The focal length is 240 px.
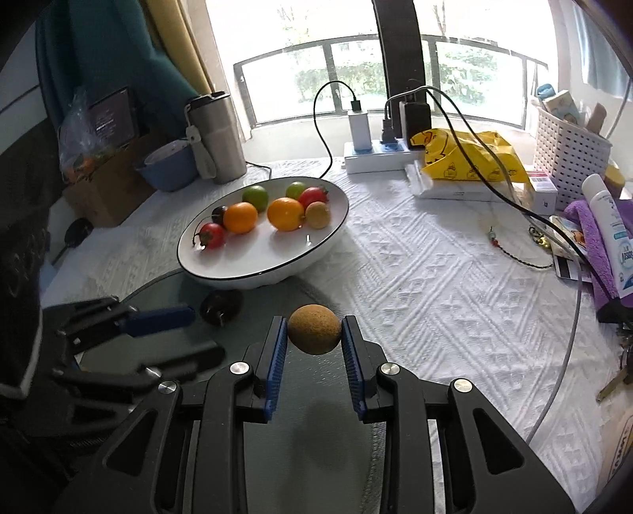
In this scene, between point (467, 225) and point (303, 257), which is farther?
point (467, 225)

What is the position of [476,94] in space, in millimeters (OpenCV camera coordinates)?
(1232, -1243, 1212)

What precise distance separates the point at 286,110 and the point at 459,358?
6.793 feet

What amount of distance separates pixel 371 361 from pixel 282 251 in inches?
6.16

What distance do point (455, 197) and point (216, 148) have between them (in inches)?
14.63

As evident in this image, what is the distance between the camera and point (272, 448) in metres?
0.109

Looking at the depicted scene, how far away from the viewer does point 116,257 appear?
305 millimetres

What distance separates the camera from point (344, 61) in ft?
4.427

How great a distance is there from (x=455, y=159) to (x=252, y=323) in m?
0.256

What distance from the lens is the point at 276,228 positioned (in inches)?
9.56

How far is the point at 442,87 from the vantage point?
1.270 metres

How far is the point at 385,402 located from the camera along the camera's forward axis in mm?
66

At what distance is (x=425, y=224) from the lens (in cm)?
22.3

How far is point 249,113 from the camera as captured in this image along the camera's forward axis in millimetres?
1744

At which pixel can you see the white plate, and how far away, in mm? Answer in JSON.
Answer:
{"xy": [277, 273], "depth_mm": 176}

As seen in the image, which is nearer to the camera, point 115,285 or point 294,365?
point 294,365

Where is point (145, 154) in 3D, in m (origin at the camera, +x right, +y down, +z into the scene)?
(-0.387, -0.240, 0.426)

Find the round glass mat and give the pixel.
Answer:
(317, 447)

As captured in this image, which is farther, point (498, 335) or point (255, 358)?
point (498, 335)
